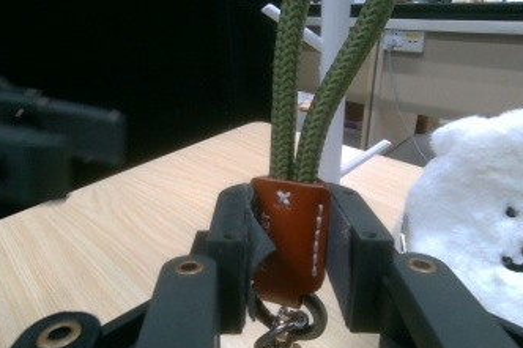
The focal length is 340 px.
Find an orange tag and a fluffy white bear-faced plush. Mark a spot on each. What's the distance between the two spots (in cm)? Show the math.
Orange tag: at (290, 208), depth ≈ 8.9 cm
Fluffy white bear-faced plush: at (497, 203), depth ≈ 18.8 cm
Offset across the image ≈ 12.5 cm
Depth offset = 18.8 − 8.9 = 9.9 cm
Total distance = √(offset across the image² + depth offset²) = √(12.5² + 9.9²) = 15.9 cm
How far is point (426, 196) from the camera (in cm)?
21.5
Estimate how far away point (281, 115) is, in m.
0.091
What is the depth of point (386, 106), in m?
1.608
